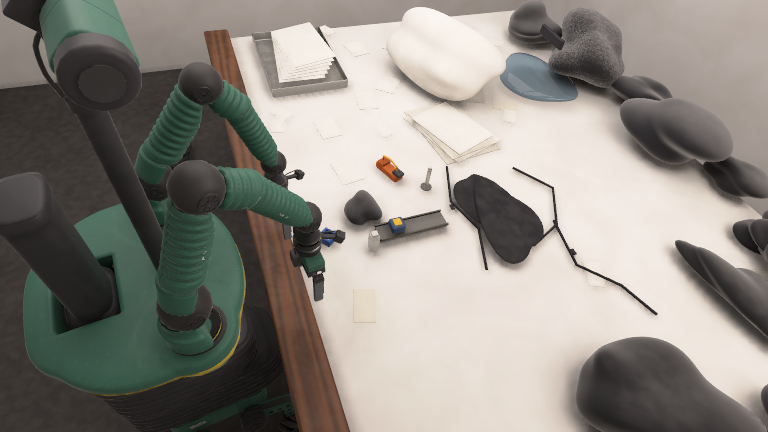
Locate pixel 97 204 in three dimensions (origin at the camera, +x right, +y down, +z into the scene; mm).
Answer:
(-1593, -64, 2533)

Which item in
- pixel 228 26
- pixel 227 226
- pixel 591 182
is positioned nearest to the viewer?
pixel 591 182

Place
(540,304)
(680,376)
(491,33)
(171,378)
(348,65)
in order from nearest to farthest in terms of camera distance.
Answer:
(171,378) → (680,376) → (540,304) → (348,65) → (491,33)

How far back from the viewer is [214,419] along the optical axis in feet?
5.30

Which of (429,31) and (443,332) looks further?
(429,31)

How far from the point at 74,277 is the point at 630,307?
1.57m

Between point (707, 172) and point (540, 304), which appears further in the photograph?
point (707, 172)

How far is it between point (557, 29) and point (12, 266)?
10.118 ft

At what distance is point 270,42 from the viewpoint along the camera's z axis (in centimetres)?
239.0

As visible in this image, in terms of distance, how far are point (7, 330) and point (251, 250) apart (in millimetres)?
1099

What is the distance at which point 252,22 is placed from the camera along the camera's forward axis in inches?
133.10

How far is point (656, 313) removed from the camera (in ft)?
4.89

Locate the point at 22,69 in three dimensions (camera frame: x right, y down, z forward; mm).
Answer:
(-2435, -987, 3067)

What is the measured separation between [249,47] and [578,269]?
1890 millimetres

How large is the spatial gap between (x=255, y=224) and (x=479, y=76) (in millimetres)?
1218

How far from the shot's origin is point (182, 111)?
1.02 meters

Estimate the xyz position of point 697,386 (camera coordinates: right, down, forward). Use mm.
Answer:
(832, 453, 1209)

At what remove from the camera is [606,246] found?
1.68 m

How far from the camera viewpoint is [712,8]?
2.67 m

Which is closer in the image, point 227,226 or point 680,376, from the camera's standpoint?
point 680,376

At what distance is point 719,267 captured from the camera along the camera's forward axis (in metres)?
1.53

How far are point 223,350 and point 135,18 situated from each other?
295.0 centimetres

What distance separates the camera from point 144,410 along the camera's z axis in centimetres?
131.5
